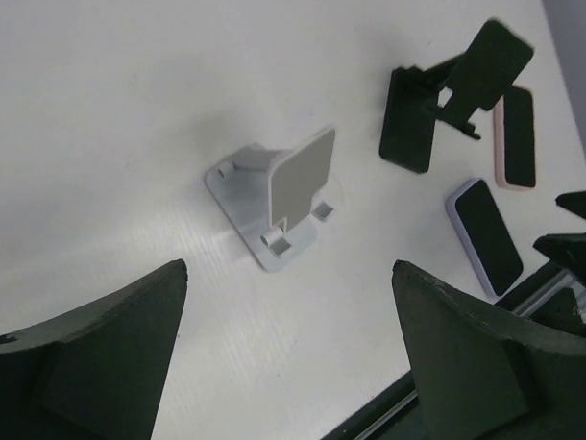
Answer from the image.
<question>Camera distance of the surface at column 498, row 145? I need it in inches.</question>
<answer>20.2 inches</answer>
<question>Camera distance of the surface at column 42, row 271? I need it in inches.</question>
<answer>10.7 inches</answer>
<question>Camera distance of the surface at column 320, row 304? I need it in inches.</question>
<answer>14.8 inches</answer>
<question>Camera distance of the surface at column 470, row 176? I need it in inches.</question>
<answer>19.2 inches</answer>
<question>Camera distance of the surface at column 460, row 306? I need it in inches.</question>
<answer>3.7 inches</answer>
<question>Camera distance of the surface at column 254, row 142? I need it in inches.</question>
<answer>13.9 inches</answer>
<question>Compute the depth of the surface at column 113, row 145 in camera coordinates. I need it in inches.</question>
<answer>11.7 inches</answer>
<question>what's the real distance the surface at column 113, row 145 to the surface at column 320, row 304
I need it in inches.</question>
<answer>9.2 inches</answer>
